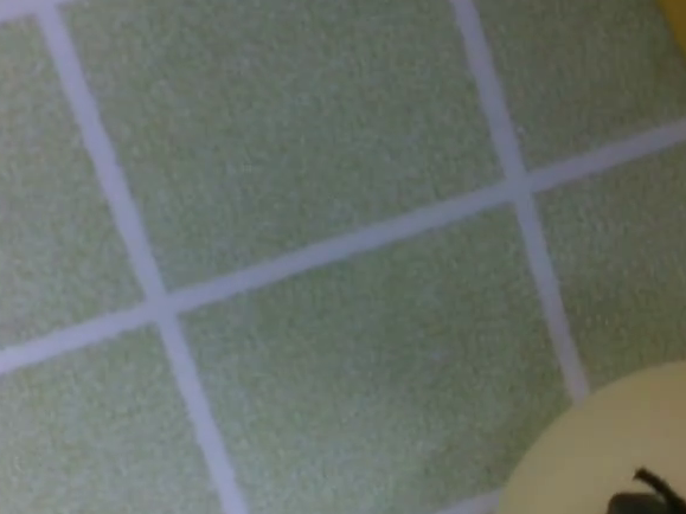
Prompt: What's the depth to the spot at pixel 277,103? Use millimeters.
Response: around 133 millimeters

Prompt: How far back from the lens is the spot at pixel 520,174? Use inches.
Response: around 5.4 inches

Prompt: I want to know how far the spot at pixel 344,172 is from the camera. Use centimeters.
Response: around 13.5 centimeters

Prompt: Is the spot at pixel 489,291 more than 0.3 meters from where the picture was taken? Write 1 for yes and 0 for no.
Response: 0

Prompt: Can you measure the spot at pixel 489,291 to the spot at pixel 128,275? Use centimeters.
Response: around 4.6 centimeters

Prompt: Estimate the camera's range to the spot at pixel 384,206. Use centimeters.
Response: around 13.6 centimeters

